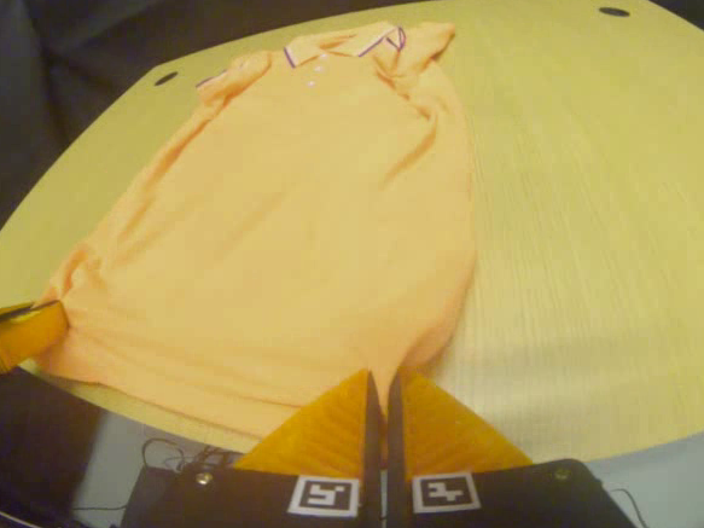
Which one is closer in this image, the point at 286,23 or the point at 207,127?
the point at 207,127

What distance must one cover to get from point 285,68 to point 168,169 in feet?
0.774

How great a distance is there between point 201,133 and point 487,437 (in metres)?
0.421

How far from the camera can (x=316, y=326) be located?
0.211 meters

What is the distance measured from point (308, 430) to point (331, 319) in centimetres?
10.6

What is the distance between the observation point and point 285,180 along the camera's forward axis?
298mm

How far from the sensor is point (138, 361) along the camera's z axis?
0.218 meters

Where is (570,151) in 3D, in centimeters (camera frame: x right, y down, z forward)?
(16.1, -9.0, 24.1)

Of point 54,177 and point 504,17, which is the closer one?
point 504,17

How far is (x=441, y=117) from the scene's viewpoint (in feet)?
0.981

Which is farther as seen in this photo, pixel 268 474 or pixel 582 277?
pixel 582 277

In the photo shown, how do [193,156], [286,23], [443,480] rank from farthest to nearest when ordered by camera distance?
[286,23]
[193,156]
[443,480]

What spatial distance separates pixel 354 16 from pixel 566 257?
0.642 metres

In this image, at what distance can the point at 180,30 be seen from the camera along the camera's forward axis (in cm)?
63.7

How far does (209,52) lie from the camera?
65.1 centimetres

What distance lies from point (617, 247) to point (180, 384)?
0.896 feet

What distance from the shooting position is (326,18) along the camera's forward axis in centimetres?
59.7

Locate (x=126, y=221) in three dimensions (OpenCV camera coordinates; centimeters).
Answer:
(-20.7, -3.6, 30.8)

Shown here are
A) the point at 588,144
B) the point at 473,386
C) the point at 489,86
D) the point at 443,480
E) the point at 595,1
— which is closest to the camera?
the point at 443,480

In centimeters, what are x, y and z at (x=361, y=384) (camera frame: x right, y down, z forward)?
(0.3, 5.3, 14.2)

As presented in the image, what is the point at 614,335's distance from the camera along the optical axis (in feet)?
0.532

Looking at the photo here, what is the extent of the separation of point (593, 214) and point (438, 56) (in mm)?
304

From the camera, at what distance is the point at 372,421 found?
0.116 meters
